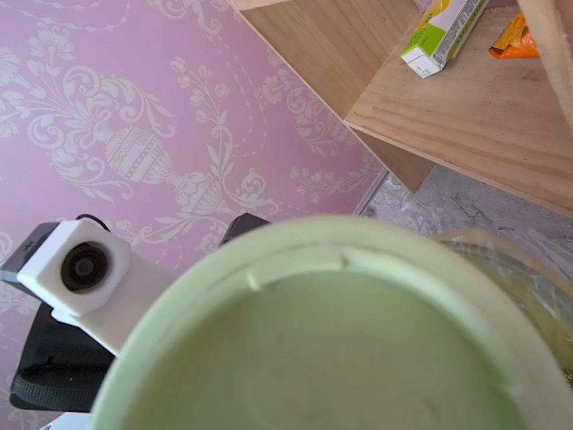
1. Distance of pixel (41, 36) from the lens in centimetres? Digits only.
51.3
2. From this vantage point, how far off is pixel (216, 421) in centimetres? Digits only.
6.7
3. What's the length of the vector from pixel (41, 36) to pixel (163, 220) in centimetres? Digits only.
30.4
4. What's the camera depth reading for pixel (190, 33) in centimetres? Digits only.
57.4
5. Work out how far pixel (163, 220) is from the camera's viewpoint. Measure in centimetres. Digits only.
66.6
